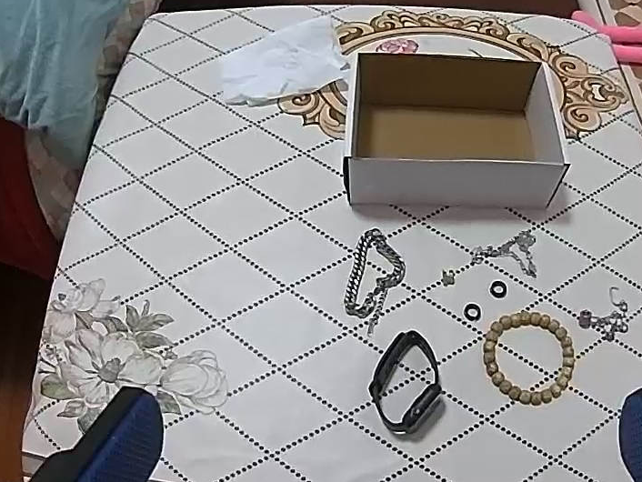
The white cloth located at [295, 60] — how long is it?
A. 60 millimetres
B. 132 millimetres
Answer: B. 132 millimetres
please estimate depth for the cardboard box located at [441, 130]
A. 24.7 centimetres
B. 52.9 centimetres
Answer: B. 52.9 centimetres
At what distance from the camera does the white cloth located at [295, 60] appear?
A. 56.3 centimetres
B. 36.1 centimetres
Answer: A. 56.3 centimetres
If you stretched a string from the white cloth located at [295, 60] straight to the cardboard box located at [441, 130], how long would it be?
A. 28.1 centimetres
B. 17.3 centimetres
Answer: B. 17.3 centimetres
